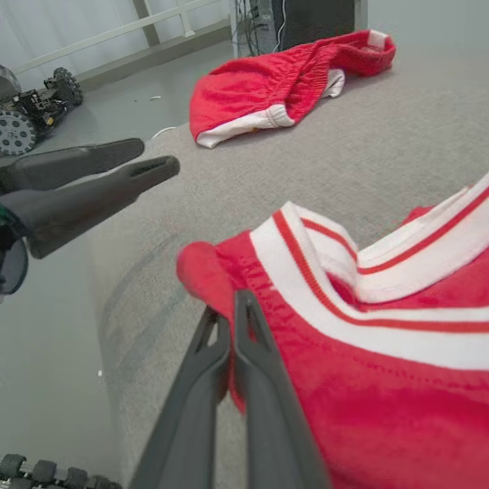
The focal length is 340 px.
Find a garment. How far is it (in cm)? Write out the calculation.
Pixel: (261, 90)
Endpoints: (190, 112), (392, 57)
Apparent size = √((392 − 190)² + (112 − 57)²) = 209 px
True size ≈ 21.6 cm
Distance = focal length × true size ÷ apparent size = 340 × 21.6 ÷ 209 = 35.1 cm
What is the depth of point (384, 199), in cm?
21.1
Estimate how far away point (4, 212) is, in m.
0.129
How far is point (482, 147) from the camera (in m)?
0.222
